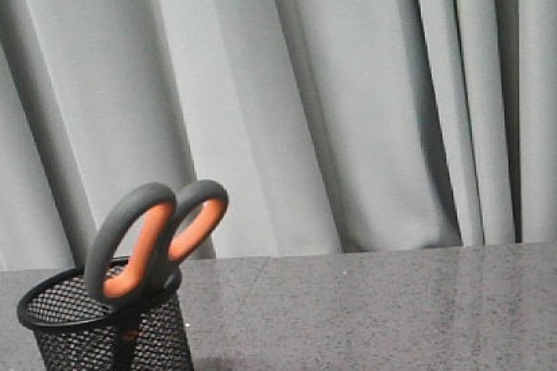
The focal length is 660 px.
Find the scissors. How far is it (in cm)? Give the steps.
Location: (159, 250)
Edge pixels: (95, 299), (194, 183)
Apparent size = √((194 − 95)² + (299 − 183)²) = 153 px
Actual size ≈ 7.2 cm
Distance from the camera = focal length × actual size ÷ apparent size = 660 × 7.2 ÷ 153 = 31.1 cm
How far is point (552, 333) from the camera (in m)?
0.445
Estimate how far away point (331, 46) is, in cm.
60.0
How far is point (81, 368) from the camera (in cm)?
34.6
